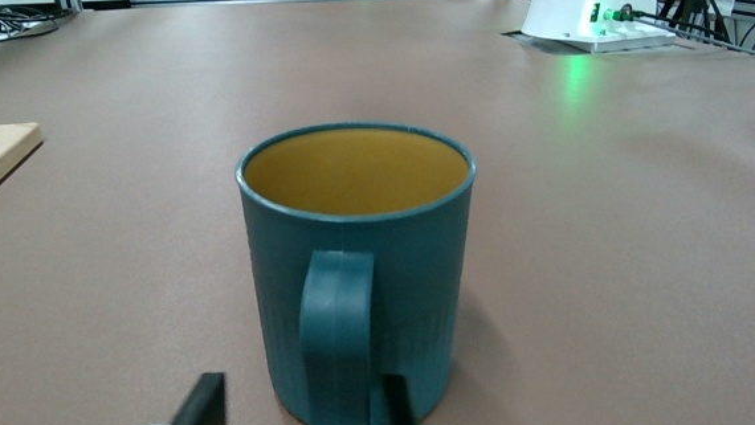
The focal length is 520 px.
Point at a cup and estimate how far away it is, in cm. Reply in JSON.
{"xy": [382, 318], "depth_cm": 15.6}
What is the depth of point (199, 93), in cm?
62.1
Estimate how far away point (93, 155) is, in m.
0.444
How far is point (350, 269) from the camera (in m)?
0.138
